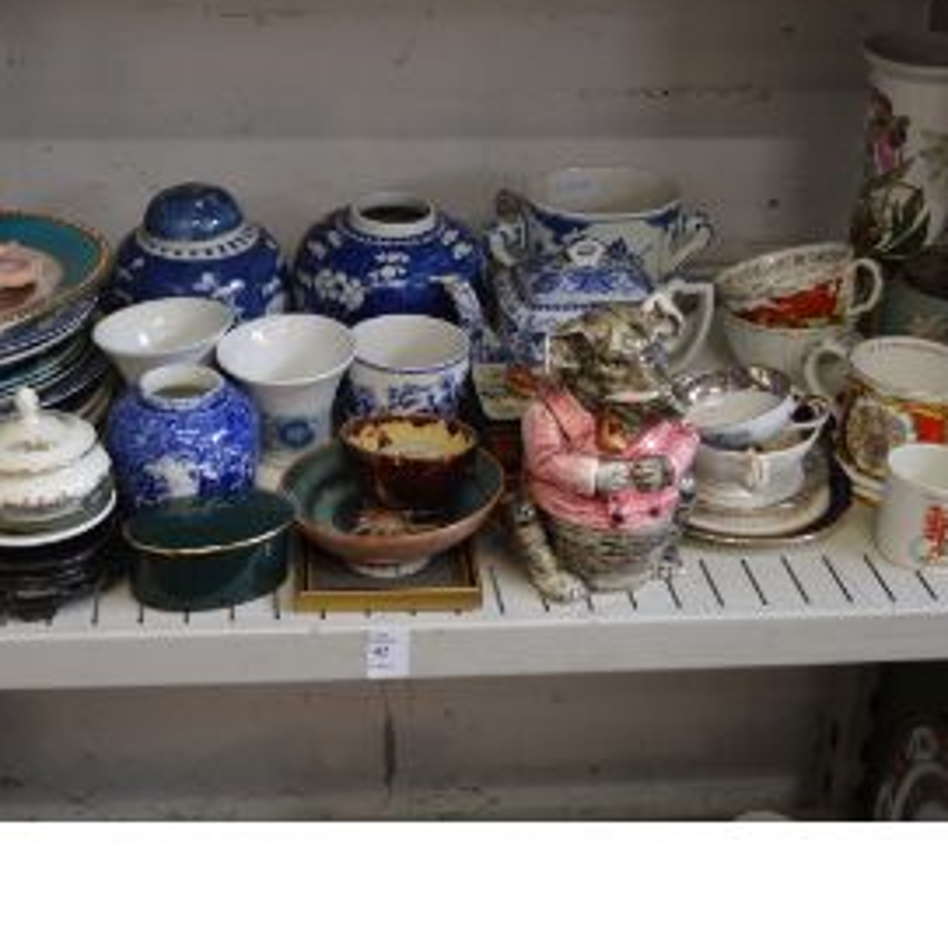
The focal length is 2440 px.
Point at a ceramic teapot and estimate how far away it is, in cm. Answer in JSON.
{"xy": [571, 299], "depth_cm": 159.4}
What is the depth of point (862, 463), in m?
1.582
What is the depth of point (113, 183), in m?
1.790
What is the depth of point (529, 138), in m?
1.796
